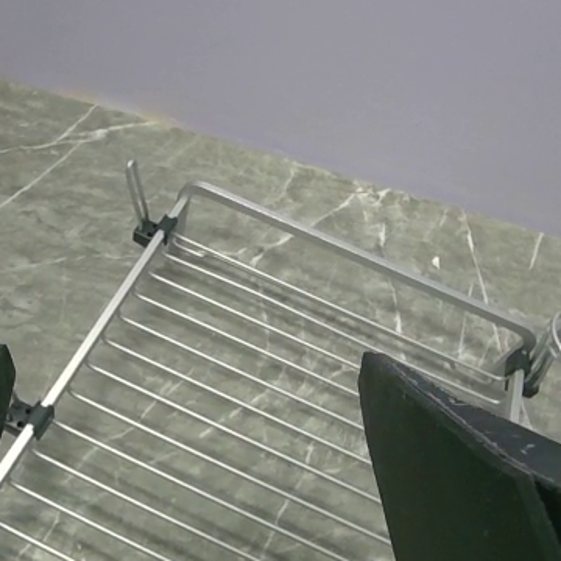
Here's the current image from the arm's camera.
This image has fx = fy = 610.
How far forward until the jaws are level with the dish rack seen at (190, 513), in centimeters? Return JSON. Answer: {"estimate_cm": 6.9}
